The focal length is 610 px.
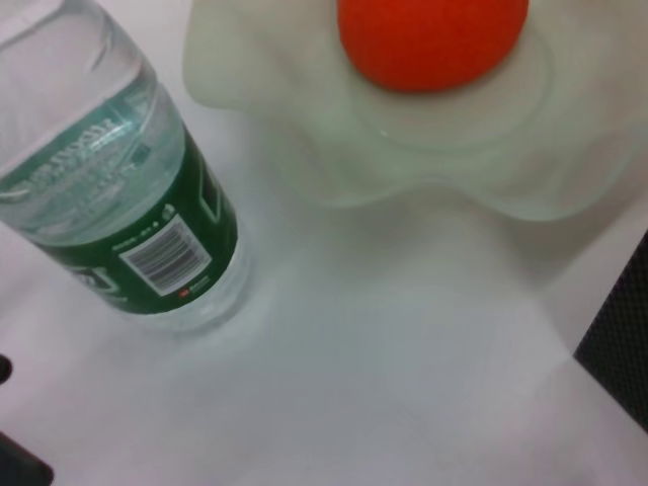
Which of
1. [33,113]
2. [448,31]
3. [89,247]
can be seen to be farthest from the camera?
[448,31]

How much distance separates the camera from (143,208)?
17.0 centimetres

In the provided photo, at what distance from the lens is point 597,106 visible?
26.1 cm

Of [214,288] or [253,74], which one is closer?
[214,288]

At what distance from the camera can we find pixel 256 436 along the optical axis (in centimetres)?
22.1

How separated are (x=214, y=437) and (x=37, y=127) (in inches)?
5.08

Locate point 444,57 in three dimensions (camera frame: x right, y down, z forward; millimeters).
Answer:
(47, -78, 256)

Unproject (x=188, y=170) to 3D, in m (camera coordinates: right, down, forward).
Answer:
(-0.042, -0.022, 0.182)

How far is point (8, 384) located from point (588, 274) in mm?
234

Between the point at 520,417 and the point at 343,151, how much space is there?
0.439 feet

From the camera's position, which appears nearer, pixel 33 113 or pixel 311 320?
pixel 33 113

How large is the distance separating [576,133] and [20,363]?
9.84 inches

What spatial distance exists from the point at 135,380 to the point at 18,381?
53mm

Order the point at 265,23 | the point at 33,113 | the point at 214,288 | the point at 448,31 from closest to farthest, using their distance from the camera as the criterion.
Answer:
the point at 33,113, the point at 214,288, the point at 448,31, the point at 265,23

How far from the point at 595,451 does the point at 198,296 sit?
14.1 centimetres

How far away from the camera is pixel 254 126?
0.984 ft

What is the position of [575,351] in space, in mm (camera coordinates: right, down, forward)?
(84, 37, 214)

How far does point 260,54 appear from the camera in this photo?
27.7 cm

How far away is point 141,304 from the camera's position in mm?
206

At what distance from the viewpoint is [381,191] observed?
0.266m

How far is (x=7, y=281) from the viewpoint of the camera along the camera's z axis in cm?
27.9

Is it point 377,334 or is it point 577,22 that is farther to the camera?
point 577,22

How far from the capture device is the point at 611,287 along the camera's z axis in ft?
0.747
